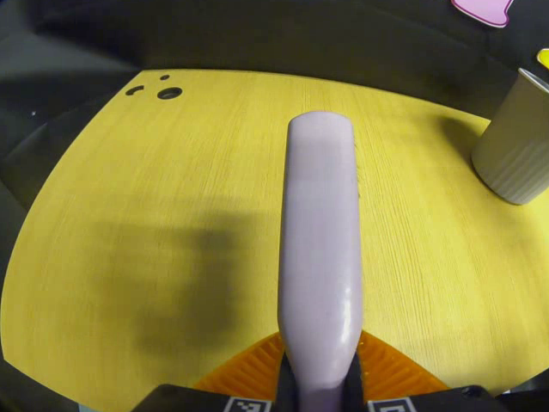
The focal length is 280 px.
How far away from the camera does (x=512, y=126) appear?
1.135ft

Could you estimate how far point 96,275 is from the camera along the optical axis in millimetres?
277

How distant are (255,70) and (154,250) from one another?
1.679 ft

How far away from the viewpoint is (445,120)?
570mm

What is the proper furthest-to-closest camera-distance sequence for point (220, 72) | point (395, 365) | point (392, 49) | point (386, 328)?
point (220, 72), point (392, 49), point (386, 328), point (395, 365)

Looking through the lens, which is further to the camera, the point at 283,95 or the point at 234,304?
the point at 283,95

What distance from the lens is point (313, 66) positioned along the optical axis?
22.09 inches

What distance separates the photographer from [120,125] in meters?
0.443

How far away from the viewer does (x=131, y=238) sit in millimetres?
313

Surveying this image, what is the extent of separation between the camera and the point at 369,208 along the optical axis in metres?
0.375

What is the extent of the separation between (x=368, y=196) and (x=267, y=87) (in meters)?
0.361

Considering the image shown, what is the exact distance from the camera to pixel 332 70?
1.861 feet

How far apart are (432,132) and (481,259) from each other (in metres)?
0.354

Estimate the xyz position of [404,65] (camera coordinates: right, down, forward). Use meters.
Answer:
(0.290, -0.380, 0.516)

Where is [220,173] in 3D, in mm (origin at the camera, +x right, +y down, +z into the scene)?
(-79, -53, 391)

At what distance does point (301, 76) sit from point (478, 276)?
0.603 meters

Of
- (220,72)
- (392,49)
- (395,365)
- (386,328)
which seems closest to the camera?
(395,365)

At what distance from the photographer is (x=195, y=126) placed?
45.2 centimetres

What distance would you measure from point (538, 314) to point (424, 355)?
0.838 ft

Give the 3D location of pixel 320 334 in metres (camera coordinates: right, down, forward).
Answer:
(0.017, 0.059, 0.099)

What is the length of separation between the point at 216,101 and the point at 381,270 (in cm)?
45.2

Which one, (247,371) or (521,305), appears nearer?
(247,371)

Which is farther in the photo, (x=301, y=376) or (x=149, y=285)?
(x=149, y=285)
